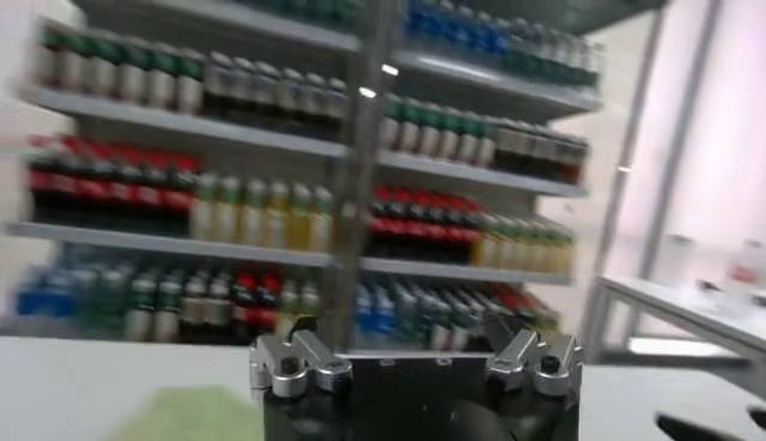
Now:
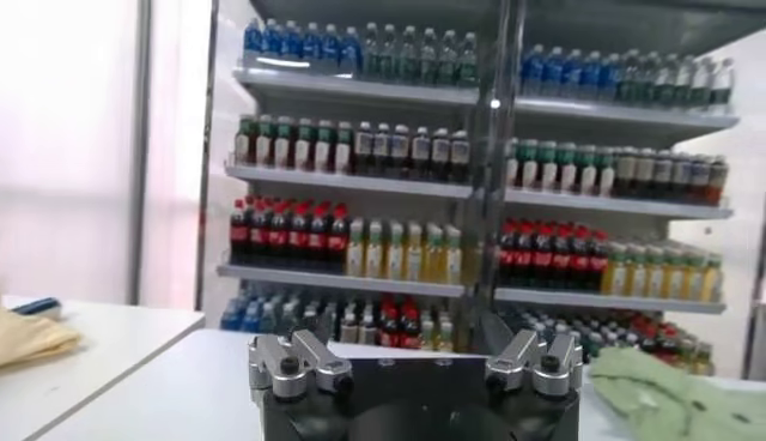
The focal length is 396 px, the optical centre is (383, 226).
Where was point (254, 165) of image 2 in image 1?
[64, 92]
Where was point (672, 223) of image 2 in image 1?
[539, 199]
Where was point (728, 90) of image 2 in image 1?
[598, 75]
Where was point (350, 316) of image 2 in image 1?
[195, 287]
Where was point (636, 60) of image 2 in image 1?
[524, 30]
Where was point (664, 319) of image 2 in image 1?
[525, 290]
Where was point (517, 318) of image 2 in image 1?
[389, 289]
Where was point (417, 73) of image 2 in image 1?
[289, 4]
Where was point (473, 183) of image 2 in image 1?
[346, 142]
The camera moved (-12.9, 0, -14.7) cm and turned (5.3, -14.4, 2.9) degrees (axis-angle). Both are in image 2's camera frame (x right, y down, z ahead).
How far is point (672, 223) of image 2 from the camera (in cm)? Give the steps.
Match in image 1: (539, 199)
Lens distortion: small
Without the rotation = (539, 199) rotated by (-5.3, 14.4, -2.9) degrees = (668, 223)
Parallax in x = 668 - 672 = -4 px, too small to triangulate
Estimated depth ≈ 179.0 cm
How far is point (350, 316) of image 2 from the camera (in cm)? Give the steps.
Match in image 1: (195, 287)
Lens distortion: small
Without the rotation = (195, 287) rotated by (-5.3, 14.4, -2.9) degrees = (308, 325)
Parallax in x = 308 - 350 = -42 px
Pixels from centre = 308 - 383 = -75 px
Depth = (focal length × move right - pixels from centre × move ahead) / parallax = (396 × (-12.9) - (-75) × (-14.7)) / (-42) = (-5108.4 - 1102.5) / (-42) = -6210.9 / (-42) = 147.9 cm
